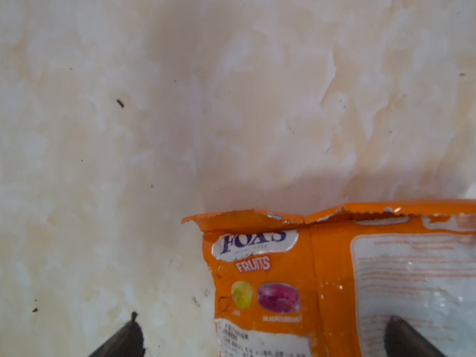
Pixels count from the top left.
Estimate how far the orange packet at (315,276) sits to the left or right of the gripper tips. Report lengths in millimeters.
22 millimeters to the right.
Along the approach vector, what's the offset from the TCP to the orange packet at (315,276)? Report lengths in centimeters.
Approximately 1.1 centimeters.
